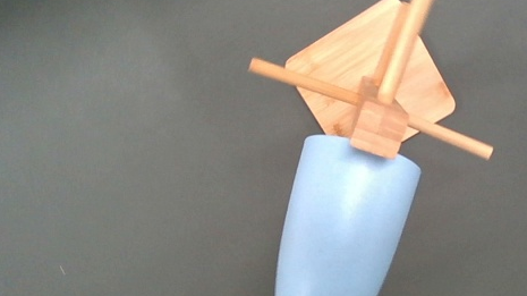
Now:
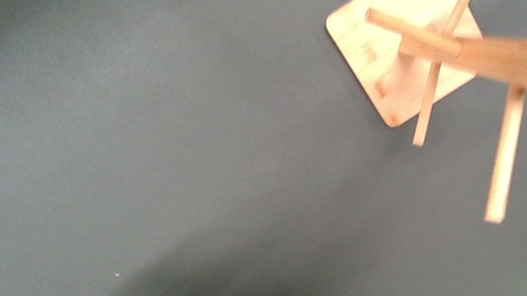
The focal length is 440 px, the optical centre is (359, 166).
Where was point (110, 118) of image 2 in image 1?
[77, 124]
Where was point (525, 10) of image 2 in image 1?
[493, 69]
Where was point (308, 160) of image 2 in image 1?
[259, 190]
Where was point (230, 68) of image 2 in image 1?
[193, 91]
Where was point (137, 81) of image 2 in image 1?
[106, 92]
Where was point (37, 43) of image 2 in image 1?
[23, 47]
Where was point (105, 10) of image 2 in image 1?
[86, 25]
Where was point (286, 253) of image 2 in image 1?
[227, 280]
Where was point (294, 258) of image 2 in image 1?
[234, 286]
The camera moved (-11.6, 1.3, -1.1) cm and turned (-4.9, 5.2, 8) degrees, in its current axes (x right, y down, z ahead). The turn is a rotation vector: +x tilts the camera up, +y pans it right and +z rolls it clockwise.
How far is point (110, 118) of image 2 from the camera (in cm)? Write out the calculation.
Same point in image 1: (77, 124)
Lens distortion: small
With the camera's turn undone = (77, 124) rotated by (4.9, -5.2, -8) degrees = (8, 127)
Shift in x = 8 - 110 = -102 px
Pixels from centre = 8 - 359 = -351 px
Depth = (focal length * move right - pixels from centre * move ahead) / shift = (440 * (-11.6) - (-351) * (-1.1)) / (-102) = (-5104 - 386.1) / (-102) = -5490.1 / (-102) = 53.8 cm
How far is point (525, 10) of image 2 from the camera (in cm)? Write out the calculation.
Same point in image 1: (493, 69)
Lens distortion: small
With the camera's turn undone = (493, 69) rotated by (4.9, -5.2, -8) degrees = (436, 16)
Shift in x = 436 - 525 = -89 px
Pixels from centre = 436 - 359 = 77 px
Depth = (focal length * move right - pixels from centre * move ahead) / shift = (440 * (-11.6) - 77 * (-1.1)) / (-89) = (-5104 - (-84.7)) / (-89) = -5019.3 / (-89) = 56.4 cm
